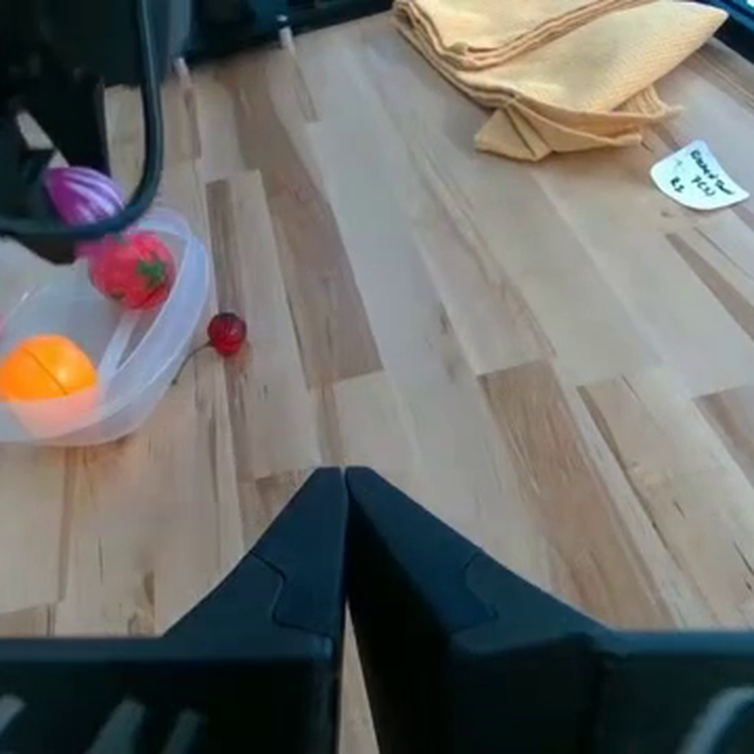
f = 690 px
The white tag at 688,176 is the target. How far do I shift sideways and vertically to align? 24.2 cm to the right, then 2.5 cm up
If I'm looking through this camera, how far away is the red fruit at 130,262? roughly 41.5 cm
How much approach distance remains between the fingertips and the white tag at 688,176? roughly 34.8 cm
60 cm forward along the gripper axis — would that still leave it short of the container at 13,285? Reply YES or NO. NO
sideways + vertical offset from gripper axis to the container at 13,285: 20.0 cm to the left, then 5.0 cm down
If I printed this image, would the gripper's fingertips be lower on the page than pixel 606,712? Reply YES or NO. NO
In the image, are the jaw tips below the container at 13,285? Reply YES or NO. YES
